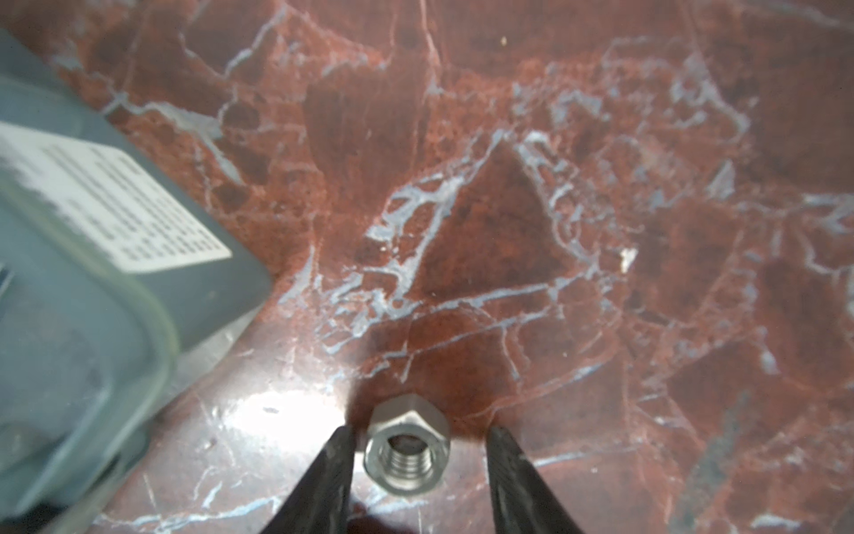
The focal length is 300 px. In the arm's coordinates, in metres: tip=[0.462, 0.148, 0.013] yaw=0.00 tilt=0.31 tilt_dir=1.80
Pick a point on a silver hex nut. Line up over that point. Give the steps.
Silver hex nut: pixel (406, 453)
Going straight down, the gripper lands at: (413, 437)
Offset right in the image ≈ -0.002 m
Offset up in the image ≈ -0.006 m
Image right, in the arm's axes = (cos(yaw), sin(yaw)) = (cos(0.00), sin(0.00)) = (1.000, 0.000)
Image up, in the arm's axes = (-sin(yaw), cos(yaw)) = (0.000, 1.000)
Move = offset right × image right + offset up × image up = -0.002 × (1.000, 0.000) + (-0.006) × (0.000, 1.000) = (-0.002, -0.006) m
New position = tip + move = (0.462, 0.148) + (-0.002, -0.006) = (0.460, 0.142) m
Length of the move = √((-0.002)² + (-0.006)²) = 0.006 m
Lined up before moving (within 0.02 m)? 0.006 < 0.02, so yes
